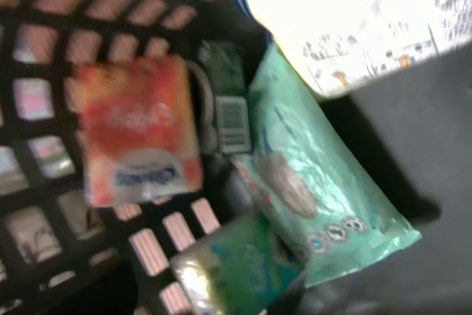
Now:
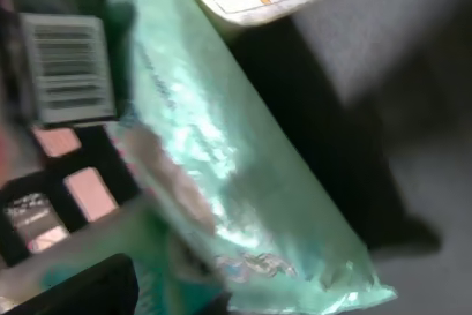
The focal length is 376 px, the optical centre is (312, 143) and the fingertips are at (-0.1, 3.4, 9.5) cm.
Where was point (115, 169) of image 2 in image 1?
[219, 201]
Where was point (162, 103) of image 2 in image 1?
[289, 137]
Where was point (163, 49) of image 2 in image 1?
[291, 110]
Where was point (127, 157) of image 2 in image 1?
[249, 179]
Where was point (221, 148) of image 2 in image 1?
[323, 159]
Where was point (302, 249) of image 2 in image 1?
[368, 210]
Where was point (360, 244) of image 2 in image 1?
[397, 211]
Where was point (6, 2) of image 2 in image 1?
[207, 92]
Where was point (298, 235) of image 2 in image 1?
[365, 203]
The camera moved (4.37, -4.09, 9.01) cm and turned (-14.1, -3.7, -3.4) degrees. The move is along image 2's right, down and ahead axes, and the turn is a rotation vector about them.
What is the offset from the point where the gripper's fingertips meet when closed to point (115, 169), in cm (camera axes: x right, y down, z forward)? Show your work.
In image 1: (219, 201)
Lens distortion: small
Corrected for the turn = (219, 201) rotated by (14.1, 3.7, 3.4) degrees = (244, 103)
Parallax in x = 244 - 115 = 129 px
Pixels from centre = 244 - 312 = -68 px
Depth = (focal length · move right - pixels from centre · move ahead) / parallax = (376 · 4.37 - (-68) · 9.01) / 129 = (1643.12 - (-612.68)) / 129 = 2255.8 / 129 = 17.5 cm
Right of the camera = (x - centre x) · depth / focal length = (115 - 312) · 17.5 / 376 = -9.2 cm
Down from the camera = (y - centre y) · depth / focal length = (169 - 143) · 17.5 / 376 = 1.2 cm
From the fingertips = (right, down, depth) - fingertips = (-9.2, 1.2, 17.5) - (-0.1, 3.4, 9.5) = (-9.1, -2.2, 8.0) cm
Would the fingertips close on that exact spot? no
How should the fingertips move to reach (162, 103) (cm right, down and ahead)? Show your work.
In image 1: (289, 137)
Lens distortion: small
Corrected for the turn = (289, 137) rotated by (14.1, 3.7, 3.4) degrees = (316, 42)
Parallax in x = 316 - 162 = 154 px
Pixels from centre = 316 - 312 = 4 px
Depth = (focal length · move right - pixels from centre · move ahead) / parallax = (376 · 4.37 - 4 · 9.01) / 154 = (1643.12 - 36.04) / 154 = 1607.08 / 154 = 10.4 cm
Right of the camera = (x - centre x) · depth / focal length = (162 - 312) · 10.4 / 376 = -4.1 cm
Down from the camera = (y - centre y) · depth / focal length = (103 - 143) · 10.4 / 376 = -1.1 cm
From the fingertips = (right, down, depth) - fingertips = (-4.1, -1.1, 10.4) - (-0.1, 3.4, 9.5) = (-4.0, -4.5, 0.9) cm
Would the fingertips close on that exact spot? no
